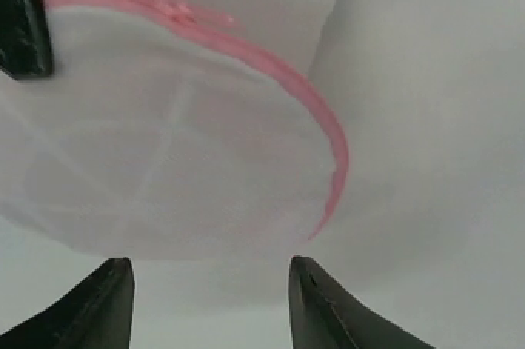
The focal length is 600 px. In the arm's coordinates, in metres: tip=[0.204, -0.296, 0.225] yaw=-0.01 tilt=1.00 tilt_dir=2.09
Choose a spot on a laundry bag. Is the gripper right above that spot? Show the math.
Laundry bag: at (153, 151)
Going straight down, the gripper lands at: (463, 216)
Offset right in the image ≈ -0.046 m
Offset up in the image ≈ 0.033 m
Image right, in the arm's axes = (cos(yaw), sin(yaw)) = (cos(-0.01), sin(-0.01)) = (1.000, -0.010)
Image up, in the arm's axes = (-sin(yaw), cos(yaw)) = (0.010, 1.000)
Move = offset right × image right + offset up × image up = -0.046 × (1.000, -0.010) + 0.033 × (0.010, 1.000) = (-0.046, 0.033) m
New position = tip + move = (0.204, -0.296) + (-0.046, 0.033) = (0.158, -0.263) m
Length of the move = √((-0.046)² + 0.033²) = 0.057 m
Lined up (within 0.02 m)? 0.057 ≥ 0.02, so no
